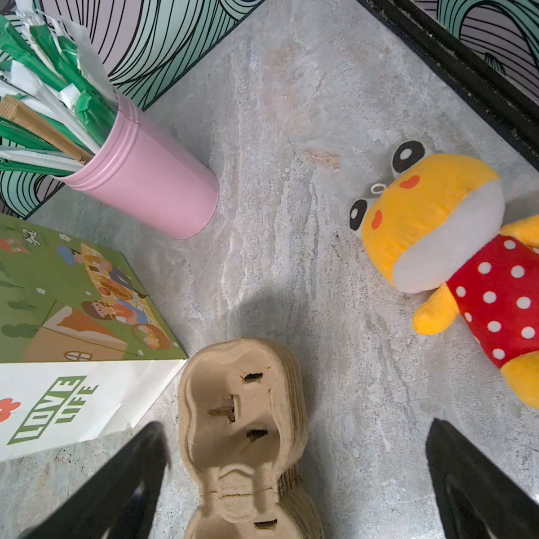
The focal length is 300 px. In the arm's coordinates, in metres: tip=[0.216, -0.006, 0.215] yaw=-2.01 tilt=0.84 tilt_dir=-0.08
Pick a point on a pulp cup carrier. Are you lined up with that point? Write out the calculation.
Pulp cup carrier: pixel (243, 420)
Where the gripper would land if lowered vertically: (374, 391)
Gap right in the image ≈ -0.118 m
Gap up in the image ≈ -0.024 m
Image right, in the arm's axes = (cos(yaw), sin(yaw)) = (cos(-2.01), sin(-2.01)) = (-0.425, -0.905)
Image up, in the arm's axes = (-sin(yaw), cos(yaw)) = (0.905, -0.425)
Move = gap right × image right + gap up × image up = -0.118 × (-0.425, -0.905) + (-0.024) × (0.905, -0.425) = (0.028, 0.117) m
New position = tip + move = (0.216, -0.006) + (0.028, 0.117) = (0.244, 0.111) m
Length of the move = √(0.028² + 0.117²) = 0.120 m
Lined up (within 0.02 m)? 0.120 ≥ 0.02, so no
